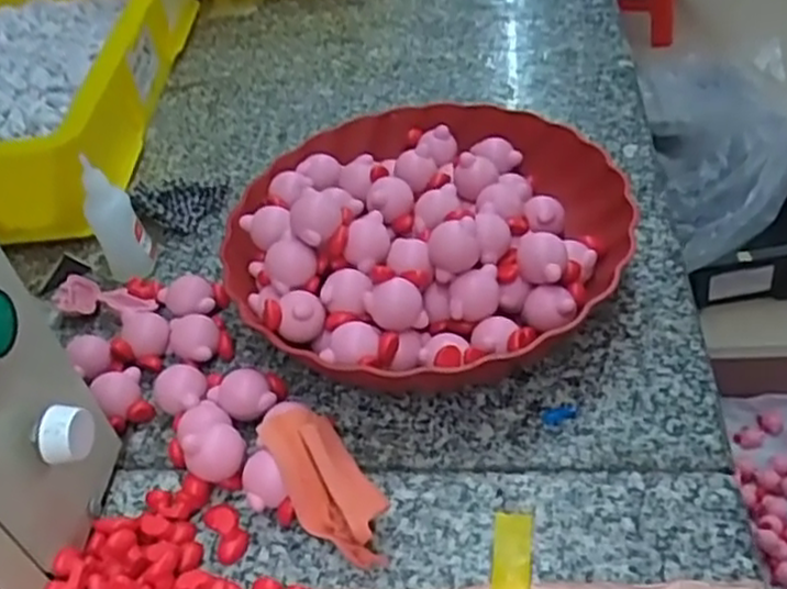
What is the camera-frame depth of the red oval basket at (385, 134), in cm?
49.0
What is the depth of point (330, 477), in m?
0.372
